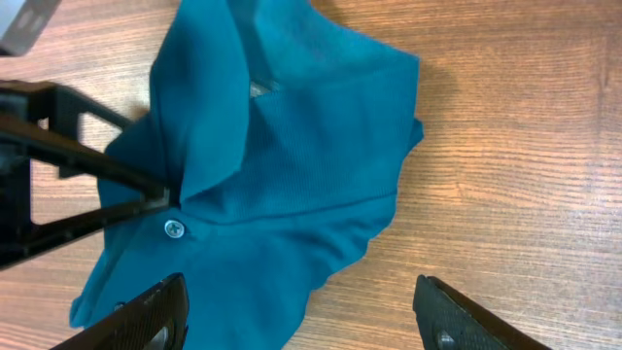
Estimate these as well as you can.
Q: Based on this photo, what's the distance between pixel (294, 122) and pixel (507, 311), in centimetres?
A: 18.0 centimetres.
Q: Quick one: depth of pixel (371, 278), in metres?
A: 0.216 metres.
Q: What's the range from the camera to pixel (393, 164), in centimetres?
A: 19.8 centimetres.
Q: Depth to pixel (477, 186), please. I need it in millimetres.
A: 201 millimetres.
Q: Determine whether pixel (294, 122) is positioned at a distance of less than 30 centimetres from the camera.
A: Yep.
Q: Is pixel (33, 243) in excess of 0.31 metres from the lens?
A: Nope.
